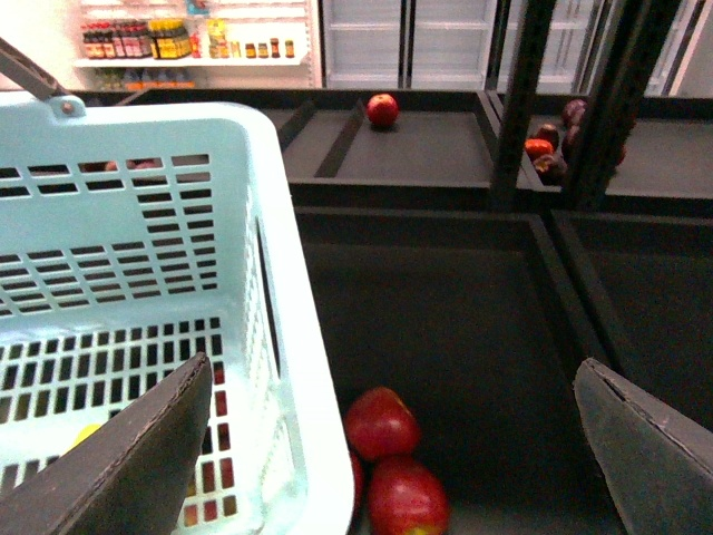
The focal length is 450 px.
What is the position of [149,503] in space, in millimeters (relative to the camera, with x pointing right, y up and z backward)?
(-36, -40, -75)

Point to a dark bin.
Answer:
[445,300]

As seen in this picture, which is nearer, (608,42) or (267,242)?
(267,242)

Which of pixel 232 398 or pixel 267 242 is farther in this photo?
pixel 232 398

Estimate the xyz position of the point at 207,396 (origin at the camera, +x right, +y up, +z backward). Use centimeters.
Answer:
(-3.3, -2.7, -9.8)

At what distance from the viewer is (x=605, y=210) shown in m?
0.866

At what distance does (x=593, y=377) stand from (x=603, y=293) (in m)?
0.651

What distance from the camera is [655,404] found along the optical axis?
8.2 cm

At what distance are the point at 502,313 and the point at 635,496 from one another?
0.656 meters

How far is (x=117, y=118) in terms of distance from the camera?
0.932 feet

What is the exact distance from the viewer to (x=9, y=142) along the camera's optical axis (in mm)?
275

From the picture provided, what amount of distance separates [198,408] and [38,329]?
38.5 cm

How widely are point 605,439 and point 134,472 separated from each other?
0.288 ft

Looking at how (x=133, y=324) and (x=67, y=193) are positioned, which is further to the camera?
(x=133, y=324)

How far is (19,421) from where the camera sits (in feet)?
1.126

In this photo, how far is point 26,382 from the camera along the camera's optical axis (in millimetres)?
368

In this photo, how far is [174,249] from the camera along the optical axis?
0.360m

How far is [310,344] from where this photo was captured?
0.203 metres
